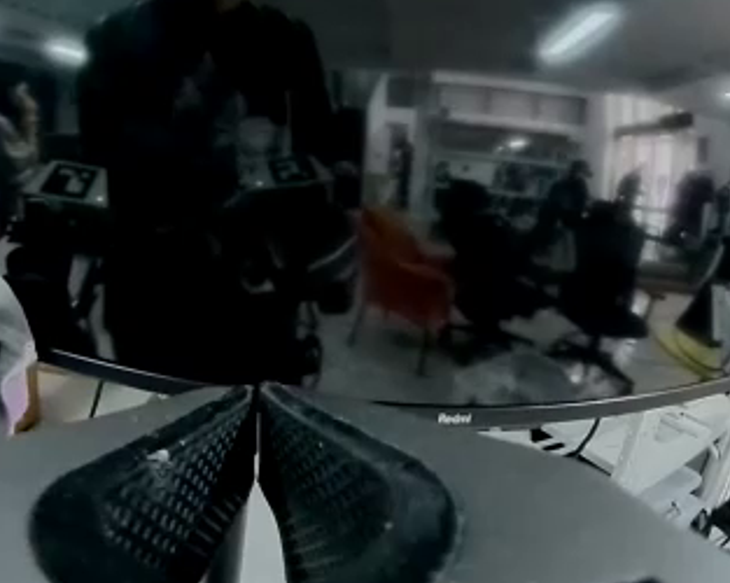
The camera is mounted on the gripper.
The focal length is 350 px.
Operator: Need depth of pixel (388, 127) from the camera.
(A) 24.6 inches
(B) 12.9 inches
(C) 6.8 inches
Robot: C
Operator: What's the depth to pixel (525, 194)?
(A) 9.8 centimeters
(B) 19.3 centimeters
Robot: B
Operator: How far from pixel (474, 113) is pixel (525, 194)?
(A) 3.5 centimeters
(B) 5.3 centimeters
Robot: B
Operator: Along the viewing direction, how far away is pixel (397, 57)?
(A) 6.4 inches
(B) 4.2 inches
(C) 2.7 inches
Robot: A
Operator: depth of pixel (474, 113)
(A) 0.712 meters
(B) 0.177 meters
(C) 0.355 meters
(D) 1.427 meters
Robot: B
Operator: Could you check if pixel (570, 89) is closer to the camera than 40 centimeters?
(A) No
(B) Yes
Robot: B
